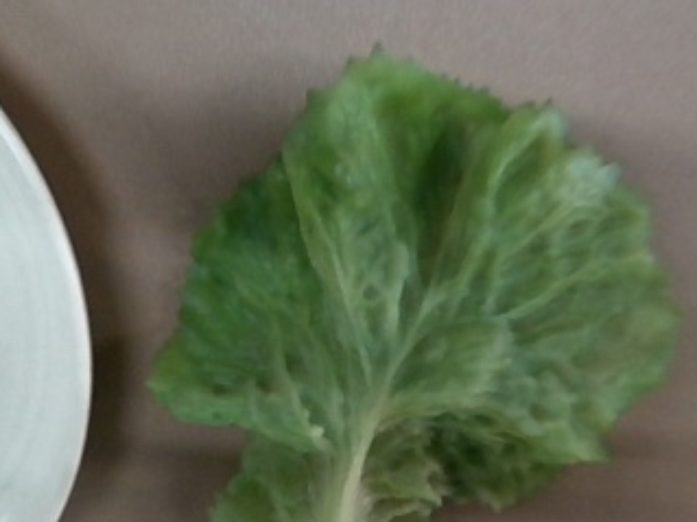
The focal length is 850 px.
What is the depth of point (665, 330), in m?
0.217
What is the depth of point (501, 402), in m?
0.208
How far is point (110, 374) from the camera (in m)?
0.224
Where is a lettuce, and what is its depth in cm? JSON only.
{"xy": [427, 306], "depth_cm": 20.5}
